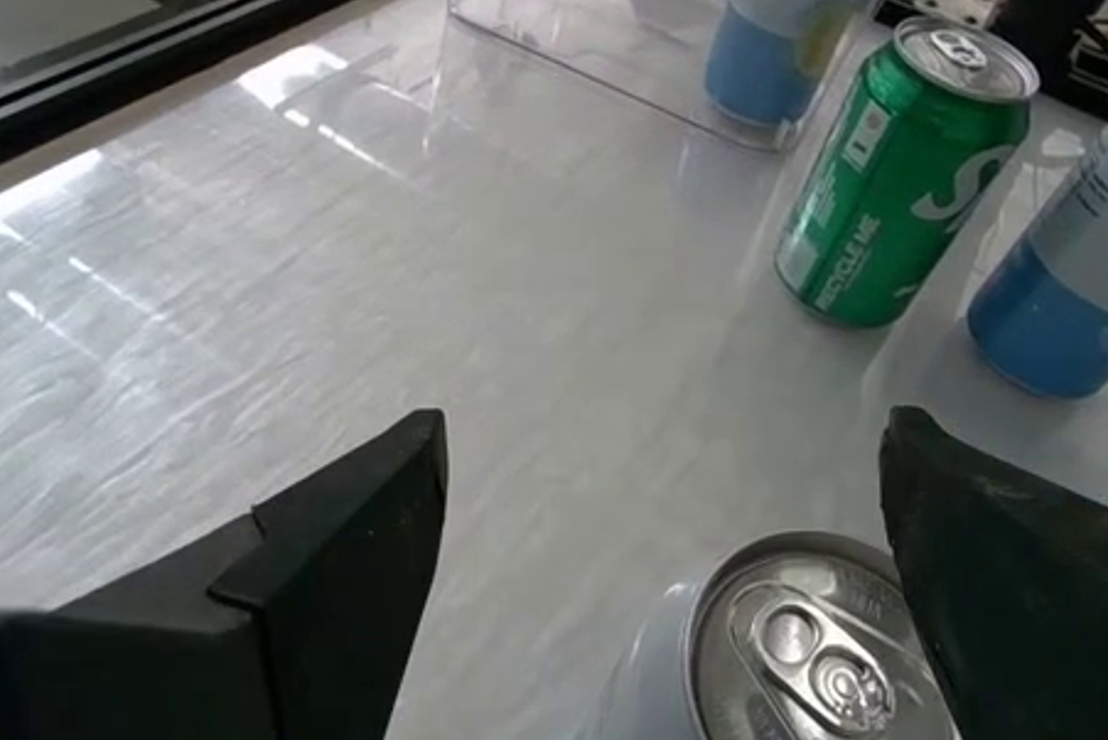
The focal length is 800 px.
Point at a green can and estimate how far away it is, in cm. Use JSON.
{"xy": [937, 114], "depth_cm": 27.9}
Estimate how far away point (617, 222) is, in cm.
38.4
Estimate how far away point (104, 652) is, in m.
0.043
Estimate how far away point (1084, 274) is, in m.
0.308
